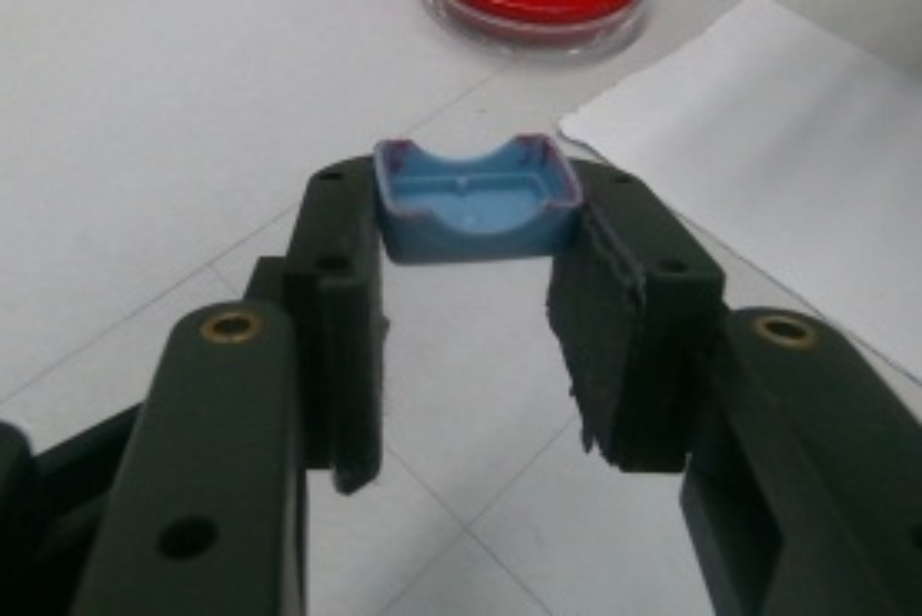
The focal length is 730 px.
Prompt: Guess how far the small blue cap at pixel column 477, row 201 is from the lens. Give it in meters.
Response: approx. 0.086 m

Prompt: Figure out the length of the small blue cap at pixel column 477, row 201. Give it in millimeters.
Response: approx. 23 mm

